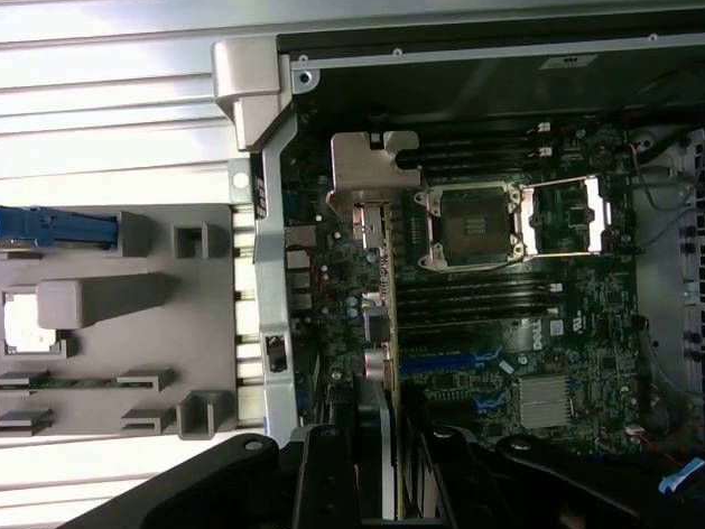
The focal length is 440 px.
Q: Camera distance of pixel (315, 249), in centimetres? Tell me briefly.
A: In this image, the depth of pixel (315, 249) is roughly 37.8 centimetres.
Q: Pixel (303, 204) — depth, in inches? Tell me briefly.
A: Looking through the camera, pixel (303, 204) is about 15.0 inches away.
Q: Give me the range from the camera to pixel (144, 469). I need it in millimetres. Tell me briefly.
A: The range from the camera to pixel (144, 469) is 405 millimetres.
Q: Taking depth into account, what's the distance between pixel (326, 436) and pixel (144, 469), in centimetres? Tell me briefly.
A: Measured point to point, pixel (326, 436) and pixel (144, 469) are 38.0 centimetres apart.
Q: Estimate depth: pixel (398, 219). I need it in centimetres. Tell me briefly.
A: Looking through the camera, pixel (398, 219) is about 38.2 centimetres away.
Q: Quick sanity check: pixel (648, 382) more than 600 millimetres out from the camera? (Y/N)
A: N
